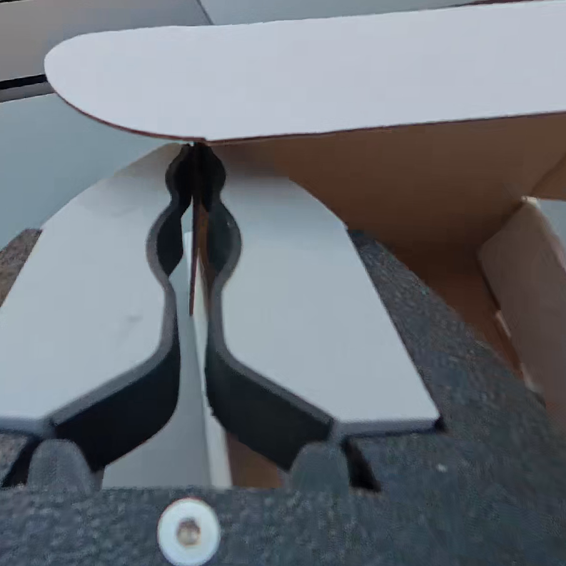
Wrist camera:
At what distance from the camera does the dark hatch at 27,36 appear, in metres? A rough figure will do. About 0.31 m.
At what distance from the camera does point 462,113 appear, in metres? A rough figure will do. About 0.10 m.
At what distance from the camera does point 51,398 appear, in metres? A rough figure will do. About 0.06 m.
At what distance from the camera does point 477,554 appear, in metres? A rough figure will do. About 0.06 m.
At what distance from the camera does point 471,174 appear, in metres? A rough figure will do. About 0.21 m.
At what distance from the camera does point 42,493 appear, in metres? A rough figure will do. About 0.05 m.
